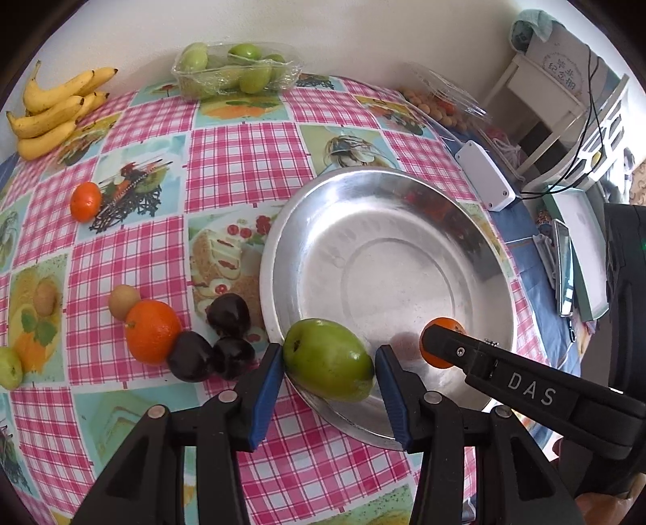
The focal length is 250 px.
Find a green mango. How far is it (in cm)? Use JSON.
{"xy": [327, 359], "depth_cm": 10.1}
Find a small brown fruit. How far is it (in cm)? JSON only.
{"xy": [123, 301], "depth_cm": 12.3}
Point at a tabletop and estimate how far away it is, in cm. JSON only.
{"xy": [250, 161], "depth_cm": 21.5}
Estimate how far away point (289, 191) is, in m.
0.213
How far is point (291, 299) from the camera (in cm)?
16.6
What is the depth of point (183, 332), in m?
0.119
